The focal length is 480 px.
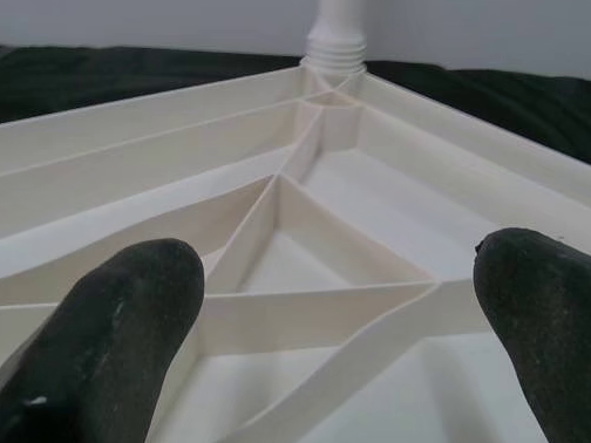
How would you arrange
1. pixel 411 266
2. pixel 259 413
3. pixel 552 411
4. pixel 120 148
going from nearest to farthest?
pixel 552 411
pixel 259 413
pixel 411 266
pixel 120 148

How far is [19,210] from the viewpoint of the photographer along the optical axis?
224 mm

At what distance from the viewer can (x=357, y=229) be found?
0.214 m

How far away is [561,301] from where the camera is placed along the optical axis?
0.239ft

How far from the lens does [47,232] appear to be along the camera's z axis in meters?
0.229

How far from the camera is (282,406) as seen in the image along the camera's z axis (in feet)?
0.481

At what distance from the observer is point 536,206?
0.263 m

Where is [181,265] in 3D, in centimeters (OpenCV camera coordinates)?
(-2.3, 0.9, 9.5)

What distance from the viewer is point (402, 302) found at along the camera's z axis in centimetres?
18.1

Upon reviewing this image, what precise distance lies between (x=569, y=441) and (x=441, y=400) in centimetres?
10.5

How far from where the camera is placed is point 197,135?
0.275 meters

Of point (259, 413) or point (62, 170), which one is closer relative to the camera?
point (259, 413)

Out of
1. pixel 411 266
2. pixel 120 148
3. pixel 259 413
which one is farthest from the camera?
pixel 120 148

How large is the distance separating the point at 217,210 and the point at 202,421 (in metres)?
0.092

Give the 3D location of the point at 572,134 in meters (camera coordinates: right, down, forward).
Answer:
(0.248, -0.078, 0.425)

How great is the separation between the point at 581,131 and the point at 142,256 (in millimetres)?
454

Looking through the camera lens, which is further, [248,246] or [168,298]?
[248,246]

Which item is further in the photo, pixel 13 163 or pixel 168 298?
pixel 13 163

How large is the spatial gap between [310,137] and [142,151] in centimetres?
10.7

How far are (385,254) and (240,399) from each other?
0.270 ft

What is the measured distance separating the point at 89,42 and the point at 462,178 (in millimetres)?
383

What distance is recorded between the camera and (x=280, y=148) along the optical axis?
0.317m

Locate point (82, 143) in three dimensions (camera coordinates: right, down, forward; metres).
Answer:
(-0.113, -0.042, 0.253)
